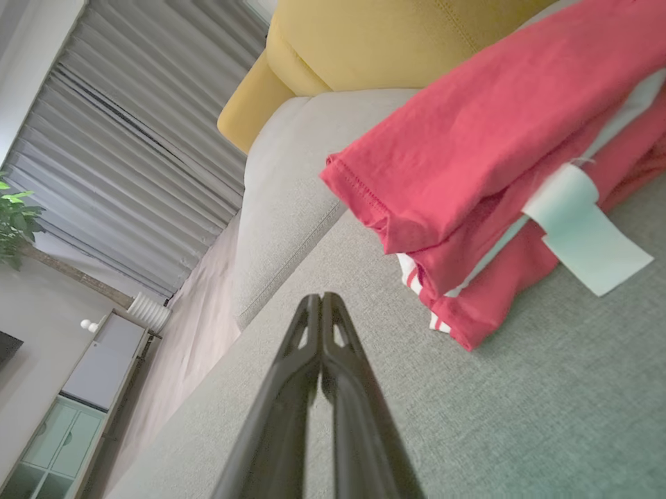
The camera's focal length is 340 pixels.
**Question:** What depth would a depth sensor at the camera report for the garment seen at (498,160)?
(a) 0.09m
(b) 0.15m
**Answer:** b

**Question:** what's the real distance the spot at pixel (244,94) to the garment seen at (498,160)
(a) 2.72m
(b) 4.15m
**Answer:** a

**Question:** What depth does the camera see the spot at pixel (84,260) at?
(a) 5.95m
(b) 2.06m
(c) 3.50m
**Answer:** c

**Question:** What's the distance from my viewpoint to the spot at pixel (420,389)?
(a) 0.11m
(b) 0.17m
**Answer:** b

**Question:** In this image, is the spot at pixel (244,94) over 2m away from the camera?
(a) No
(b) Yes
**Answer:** b

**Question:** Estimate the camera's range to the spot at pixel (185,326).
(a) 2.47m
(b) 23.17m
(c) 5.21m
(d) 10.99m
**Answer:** a

